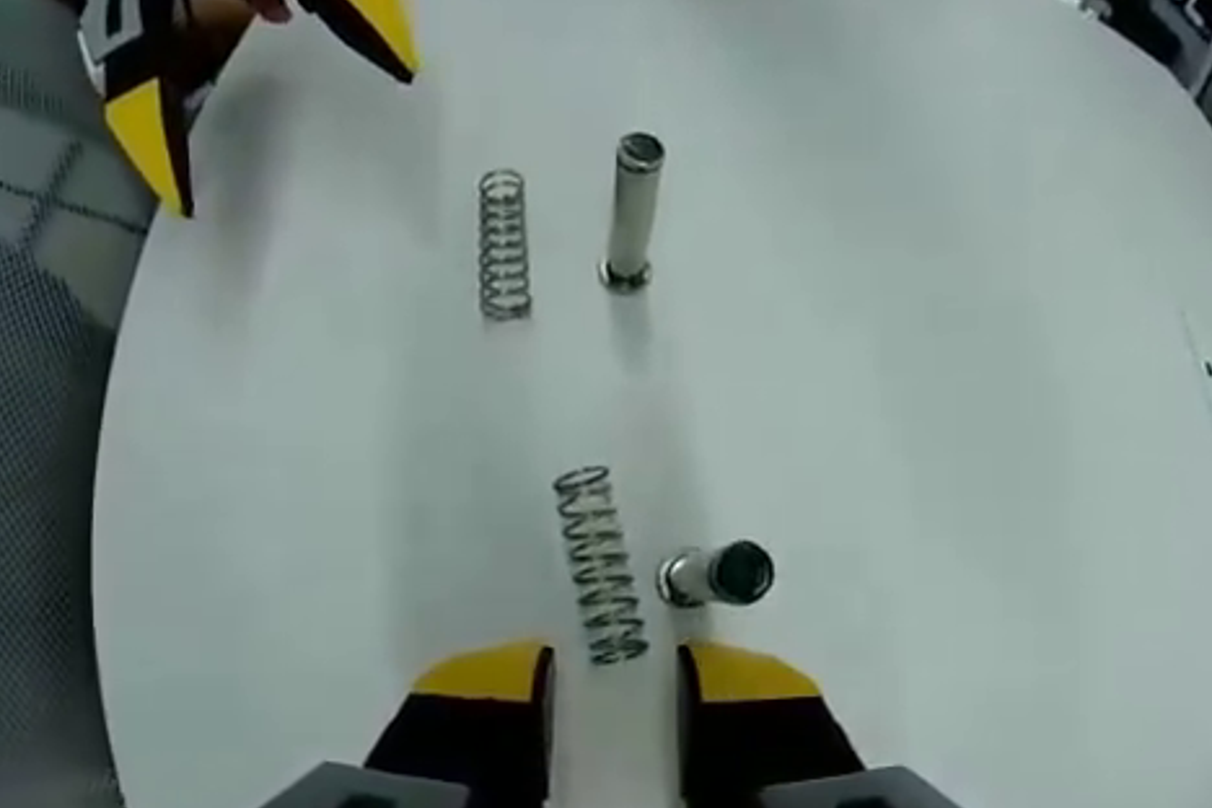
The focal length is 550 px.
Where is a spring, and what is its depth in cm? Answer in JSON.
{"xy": [599, 560], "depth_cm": 14.3}
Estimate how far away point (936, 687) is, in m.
0.13
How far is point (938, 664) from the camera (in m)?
0.13
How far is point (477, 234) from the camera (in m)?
0.18
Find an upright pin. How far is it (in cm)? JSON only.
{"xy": [718, 571], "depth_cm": 8.9}
